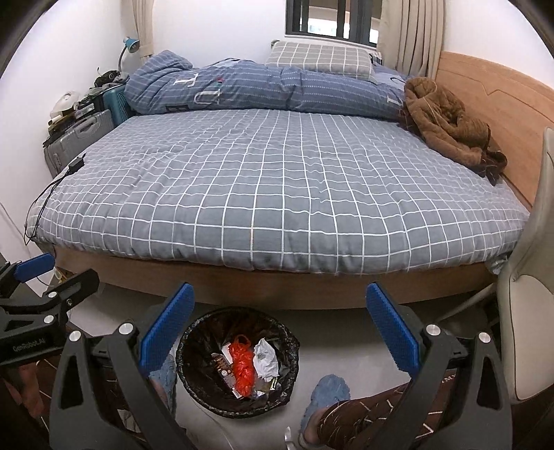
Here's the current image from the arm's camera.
depth at the surface at (167, 325): 76 mm
more distant of the red bag at (242, 362) / the bin at (185, 360): the red bag
camera depth of the surface at (330, 120): 849 mm
the red bag at (242, 362) ↔ the bin at (185, 360) distance: 171 mm
the surface at (355, 384) range from camera: 541 mm
the surface at (217, 75) → the surface at (330, 120) length: 616 mm
estimated depth of the surface at (292, 71): 843 mm
the surface at (217, 75) z-depth: 849 mm
